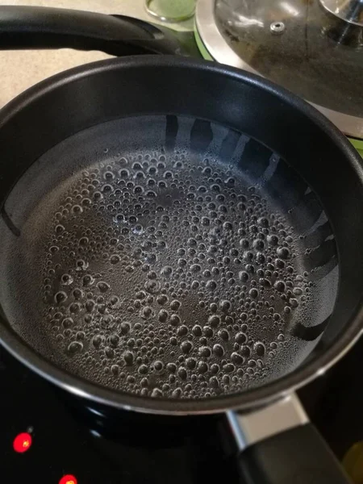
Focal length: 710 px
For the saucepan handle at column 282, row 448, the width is 40 millimetres.
